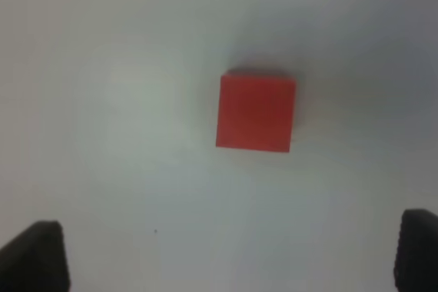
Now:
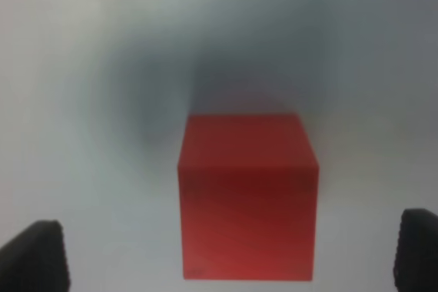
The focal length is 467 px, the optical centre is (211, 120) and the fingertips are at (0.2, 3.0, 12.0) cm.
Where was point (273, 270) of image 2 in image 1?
[265, 144]
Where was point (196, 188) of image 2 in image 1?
[229, 90]
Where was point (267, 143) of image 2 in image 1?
[266, 78]
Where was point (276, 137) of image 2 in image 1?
[272, 77]
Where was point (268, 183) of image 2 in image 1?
[265, 90]
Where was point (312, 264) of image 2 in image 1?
[289, 141]
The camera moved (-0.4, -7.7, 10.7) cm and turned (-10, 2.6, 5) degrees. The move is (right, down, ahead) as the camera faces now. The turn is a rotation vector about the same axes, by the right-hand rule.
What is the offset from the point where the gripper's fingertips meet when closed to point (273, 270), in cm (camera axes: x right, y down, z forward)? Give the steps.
In image 1: (265, 144)
Lens distortion: small
Corrected for the turn = (265, 144) rotated by (10, -2.6, -5) degrees = (242, 58)
Shift in y = 58 − 270 = -212 px
Pixels from centre = 58 − 120 = -62 px
Depth = (focal length × move down − pixels from centre × move ahead) / shift = (467 × (-7.7) − (-62) × 10.7) / (-212) = (-3595.9 − (-663.4)) / (-212) = -2932.5 / (-212) = 13.8 cm
Right of the camera = (x − centre x) × depth / focal length = (273 − 211) × 13.8 / 467 = 1.8 cm
Down from the camera = (y − centre y) × depth / focal length = (270 − 120) × 13.8 / 467 = 4.4 cm
From the fingertips = (right, down, depth) − fingertips = (1.8, 4.4, 13.8) − (0.2, 3.0, 12.0) = (1.6, 1.4, 1.8) cm
Between the fingers? no
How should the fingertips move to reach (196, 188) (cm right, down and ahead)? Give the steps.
In image 1: (229, 90)
Lens distortion: small
Corrected for the turn = (229, 90) rotated by (10, -2.6, -5) degrees = (202, 6)
Shift in y = 6 − 188 = -182 px
Pixels from centre = 6 − 120 = -114 px
Depth = (focal length × move down − pixels from centre × move ahead) / shift = (467 × (-7.7) − (-114) × 10.7) / (-182) = (-3595.9 − (-1219.8)) / (-182) = -2376.1 / (-182) = 13.1 cm
Right of the camera = (x − centre x) × depth / focal length = (196 − 211) × 13.1 / 467 = -0.4 cm
Down from the camera = (y − centre y) × depth / focal length = (188 − 120) × 13.1 / 467 = 1.9 cm
From the fingertips = (right, down, depth) − fingertips = (-0.4, 1.9, 13.1) − (0.2, 3.0, 12.0) = (-0.6, -1.1, 1.1) cm
Between the fingers? maybe
